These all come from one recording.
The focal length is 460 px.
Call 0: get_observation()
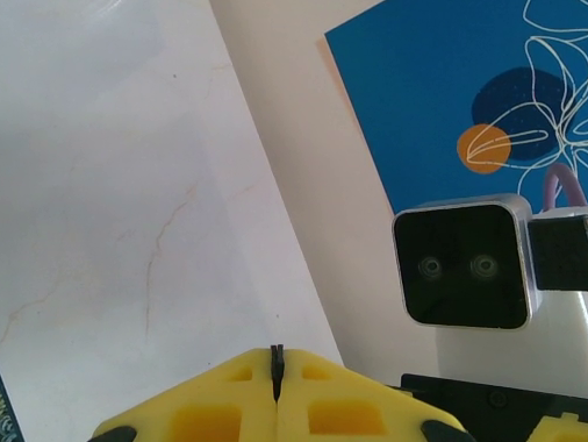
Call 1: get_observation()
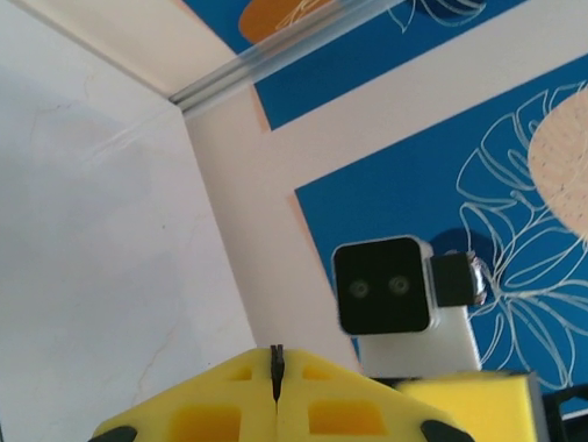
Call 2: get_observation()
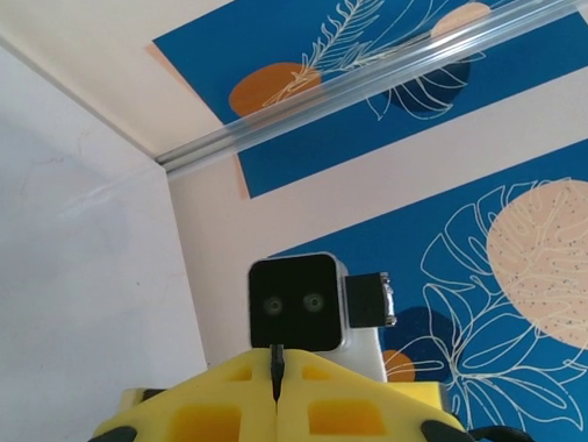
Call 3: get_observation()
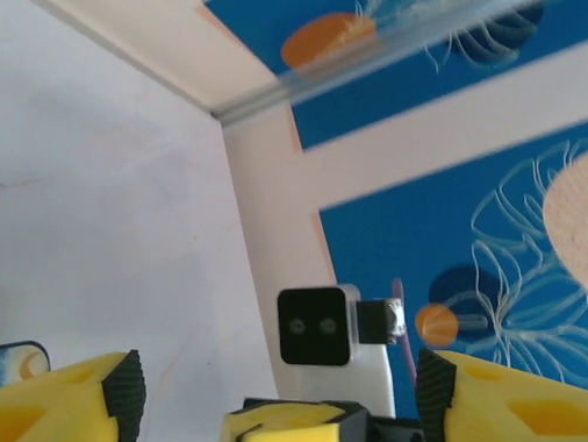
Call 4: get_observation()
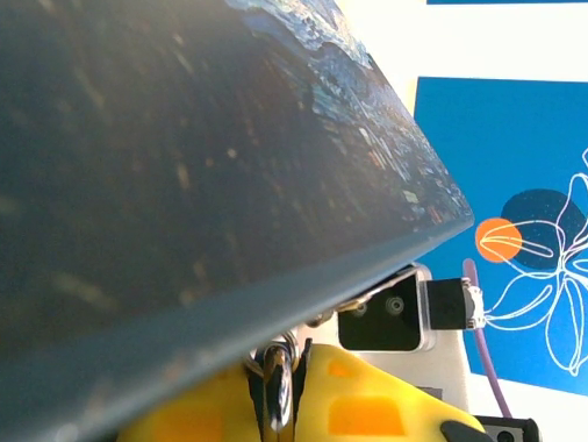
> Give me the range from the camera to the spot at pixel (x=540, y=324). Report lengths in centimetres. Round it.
64
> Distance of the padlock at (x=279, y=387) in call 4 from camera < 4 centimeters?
no
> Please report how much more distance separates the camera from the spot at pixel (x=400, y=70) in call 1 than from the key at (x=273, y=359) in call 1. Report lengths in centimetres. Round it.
63
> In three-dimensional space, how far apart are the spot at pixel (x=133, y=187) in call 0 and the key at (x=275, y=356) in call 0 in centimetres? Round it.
32
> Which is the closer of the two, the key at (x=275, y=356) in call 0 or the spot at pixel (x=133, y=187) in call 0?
key at (x=275, y=356) in call 0
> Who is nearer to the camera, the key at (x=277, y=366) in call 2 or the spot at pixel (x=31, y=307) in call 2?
key at (x=277, y=366) in call 2
